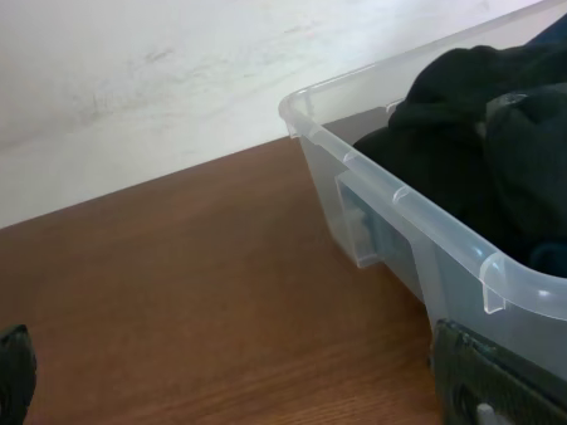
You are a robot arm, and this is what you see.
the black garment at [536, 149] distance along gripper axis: 0.102 m
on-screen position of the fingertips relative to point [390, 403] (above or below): Above
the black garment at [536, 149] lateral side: Right
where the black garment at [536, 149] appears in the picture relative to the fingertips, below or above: Above
